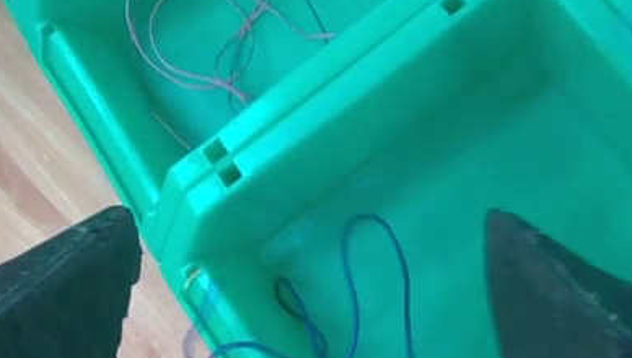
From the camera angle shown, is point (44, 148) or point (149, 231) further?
point (44, 148)

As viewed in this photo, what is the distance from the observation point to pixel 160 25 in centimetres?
32.8

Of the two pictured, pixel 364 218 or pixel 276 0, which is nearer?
pixel 364 218

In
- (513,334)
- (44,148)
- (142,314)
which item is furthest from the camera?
(44,148)

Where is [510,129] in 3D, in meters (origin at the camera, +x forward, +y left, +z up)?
(0.281, -0.079, 0.020)

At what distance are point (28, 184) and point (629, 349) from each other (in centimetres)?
31.5

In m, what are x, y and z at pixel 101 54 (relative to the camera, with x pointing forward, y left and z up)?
(0.309, 0.094, 0.055)

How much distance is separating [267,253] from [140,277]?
0.202 ft

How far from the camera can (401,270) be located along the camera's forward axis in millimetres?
285

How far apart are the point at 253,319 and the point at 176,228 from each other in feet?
0.152

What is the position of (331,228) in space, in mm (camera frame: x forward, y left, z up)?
(295, -7, -20)

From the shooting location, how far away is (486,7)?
0.217m

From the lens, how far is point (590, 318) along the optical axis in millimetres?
86

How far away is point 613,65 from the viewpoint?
0.662 feet

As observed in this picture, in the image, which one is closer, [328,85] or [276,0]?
[328,85]

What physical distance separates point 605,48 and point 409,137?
0.329 ft

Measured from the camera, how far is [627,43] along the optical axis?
0.200 meters

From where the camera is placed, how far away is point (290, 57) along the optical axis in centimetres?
30.9

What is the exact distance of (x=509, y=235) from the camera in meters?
0.127

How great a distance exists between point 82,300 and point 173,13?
0.760ft

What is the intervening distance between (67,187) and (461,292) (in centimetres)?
18.8

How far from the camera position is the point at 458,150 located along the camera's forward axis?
285 mm

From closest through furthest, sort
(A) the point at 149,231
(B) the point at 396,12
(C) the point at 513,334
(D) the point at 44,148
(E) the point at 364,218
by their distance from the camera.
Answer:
(C) the point at 513,334 < (B) the point at 396,12 < (A) the point at 149,231 < (E) the point at 364,218 < (D) the point at 44,148
